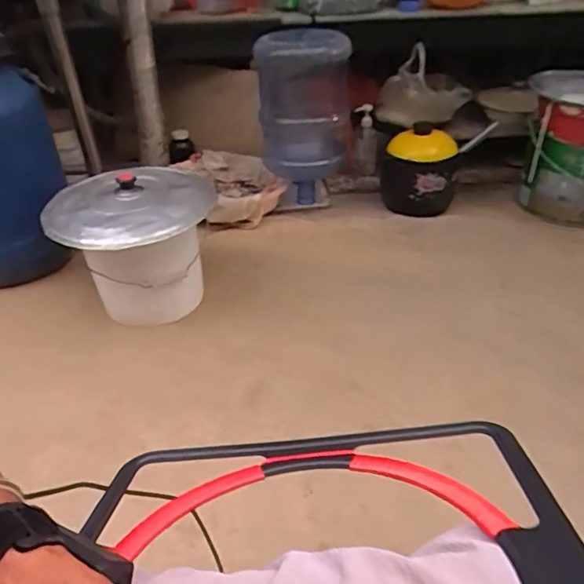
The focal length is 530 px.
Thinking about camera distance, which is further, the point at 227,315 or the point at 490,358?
the point at 227,315

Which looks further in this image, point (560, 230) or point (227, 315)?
point (560, 230)

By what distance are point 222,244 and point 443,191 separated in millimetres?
643

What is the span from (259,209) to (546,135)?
79.7cm

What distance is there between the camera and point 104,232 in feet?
3.35

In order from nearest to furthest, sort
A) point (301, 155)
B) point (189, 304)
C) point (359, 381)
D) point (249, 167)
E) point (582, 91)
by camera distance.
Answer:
1. point (359, 381)
2. point (189, 304)
3. point (582, 91)
4. point (301, 155)
5. point (249, 167)

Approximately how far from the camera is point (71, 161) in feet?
5.60

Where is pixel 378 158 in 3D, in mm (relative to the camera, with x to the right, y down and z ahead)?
(308, -475, 1864)

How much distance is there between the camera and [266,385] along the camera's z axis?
3.444 feet

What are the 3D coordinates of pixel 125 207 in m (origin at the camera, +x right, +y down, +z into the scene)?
(-0.342, -0.173, 1.079)

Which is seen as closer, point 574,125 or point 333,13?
point 574,125

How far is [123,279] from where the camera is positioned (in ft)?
3.55

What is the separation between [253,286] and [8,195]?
62.1cm

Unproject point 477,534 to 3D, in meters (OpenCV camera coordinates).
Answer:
(0.117, 0.152, 0.331)

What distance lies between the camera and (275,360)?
1.07 meters

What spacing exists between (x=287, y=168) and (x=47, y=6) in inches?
29.56

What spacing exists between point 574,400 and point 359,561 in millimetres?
805

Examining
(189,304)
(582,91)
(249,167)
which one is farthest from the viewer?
(249,167)

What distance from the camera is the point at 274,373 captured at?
3.479 feet

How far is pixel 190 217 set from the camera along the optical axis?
1087 mm

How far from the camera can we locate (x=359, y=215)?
160.8cm

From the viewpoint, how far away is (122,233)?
3.344ft

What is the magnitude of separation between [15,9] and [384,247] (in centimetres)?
123.4
